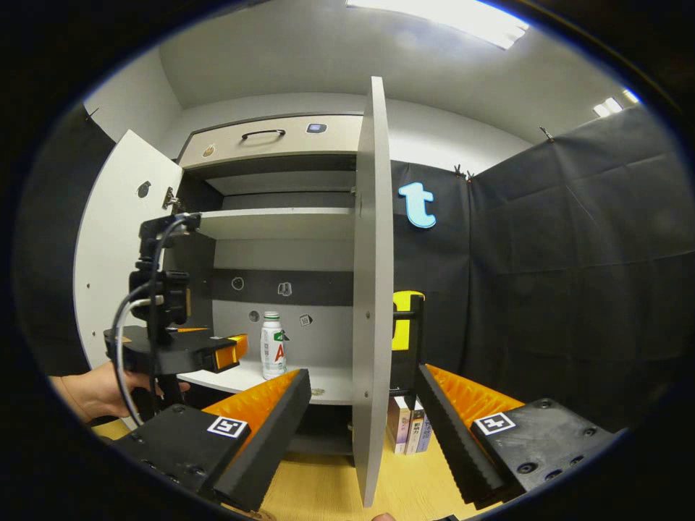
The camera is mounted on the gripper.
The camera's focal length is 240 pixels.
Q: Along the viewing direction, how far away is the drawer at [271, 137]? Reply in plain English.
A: Along the camera's viewing axis, the drawer at [271, 137] is 41 cm out.
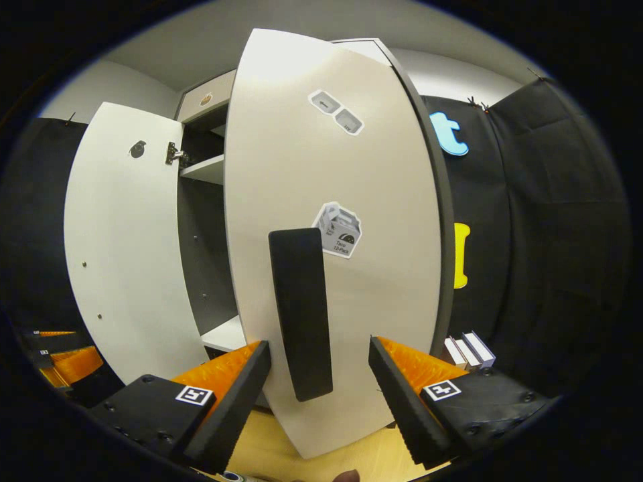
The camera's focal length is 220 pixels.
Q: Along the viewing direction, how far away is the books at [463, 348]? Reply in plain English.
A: Along the camera's viewing axis, the books at [463, 348] is 54 cm out.
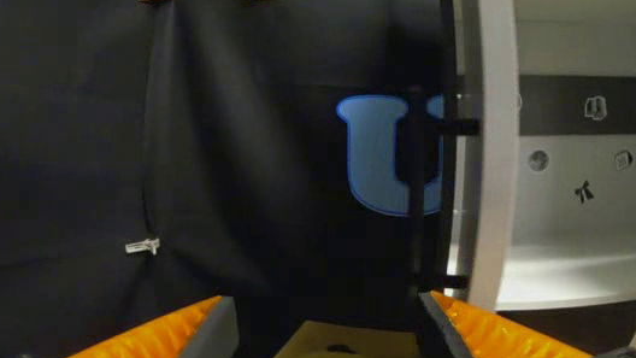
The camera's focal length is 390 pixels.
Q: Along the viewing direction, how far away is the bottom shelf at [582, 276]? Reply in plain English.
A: Along the camera's viewing axis, the bottom shelf at [582, 276] is 45 cm out.
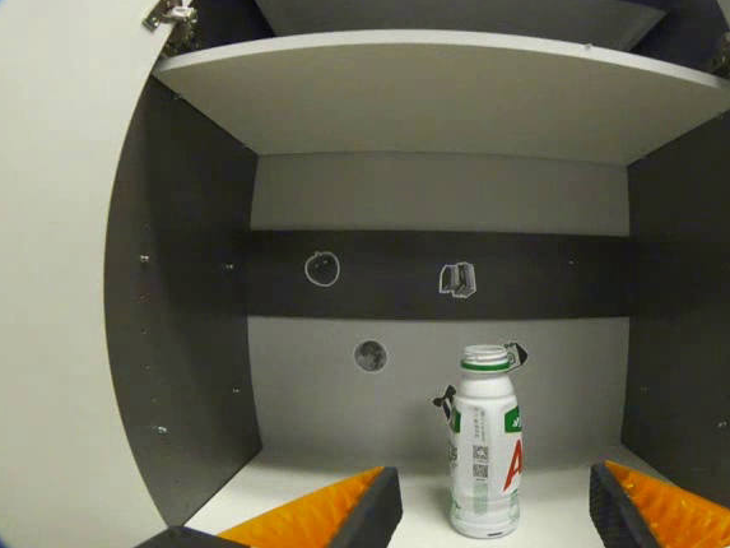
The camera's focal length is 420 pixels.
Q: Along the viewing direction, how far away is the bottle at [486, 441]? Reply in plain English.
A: Along the camera's viewing axis, the bottle at [486, 441] is 28 cm out.
